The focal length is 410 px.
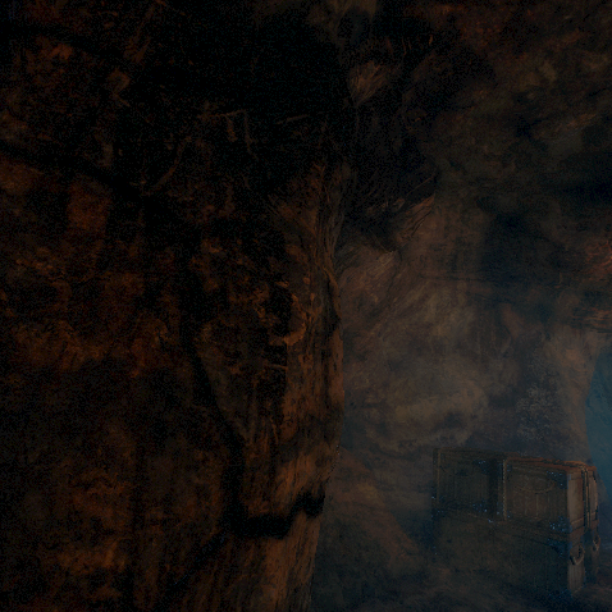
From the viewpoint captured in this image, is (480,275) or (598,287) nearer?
(598,287)

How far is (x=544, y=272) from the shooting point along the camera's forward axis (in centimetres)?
674

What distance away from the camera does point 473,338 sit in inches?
421

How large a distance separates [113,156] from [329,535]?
203 inches

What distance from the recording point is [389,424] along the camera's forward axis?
31.8 feet

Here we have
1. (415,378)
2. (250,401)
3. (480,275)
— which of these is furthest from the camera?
(415,378)

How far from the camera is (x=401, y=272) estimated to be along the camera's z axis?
764cm

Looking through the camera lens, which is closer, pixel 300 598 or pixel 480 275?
pixel 300 598

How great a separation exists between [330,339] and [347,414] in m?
7.28

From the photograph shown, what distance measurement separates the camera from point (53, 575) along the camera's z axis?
1605 millimetres

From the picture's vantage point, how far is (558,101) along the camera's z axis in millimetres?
3743

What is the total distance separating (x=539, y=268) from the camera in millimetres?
6600

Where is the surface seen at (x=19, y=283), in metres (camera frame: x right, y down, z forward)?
(-1.37, -0.11, 1.97)

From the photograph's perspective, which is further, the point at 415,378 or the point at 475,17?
the point at 415,378

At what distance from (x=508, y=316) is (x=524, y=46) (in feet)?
26.9

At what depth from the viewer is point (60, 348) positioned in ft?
6.29

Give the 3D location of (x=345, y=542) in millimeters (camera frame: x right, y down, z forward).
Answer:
(530, 3192, 5526)

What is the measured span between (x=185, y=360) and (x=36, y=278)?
83 centimetres

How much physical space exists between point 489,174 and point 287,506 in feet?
14.7

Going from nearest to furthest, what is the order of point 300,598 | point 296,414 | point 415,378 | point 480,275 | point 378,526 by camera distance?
point 296,414 → point 300,598 → point 378,526 → point 480,275 → point 415,378

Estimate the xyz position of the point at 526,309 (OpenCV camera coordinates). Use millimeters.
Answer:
(5661, 88, 10454)

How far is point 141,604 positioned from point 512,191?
5.54 metres

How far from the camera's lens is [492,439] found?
1111 cm
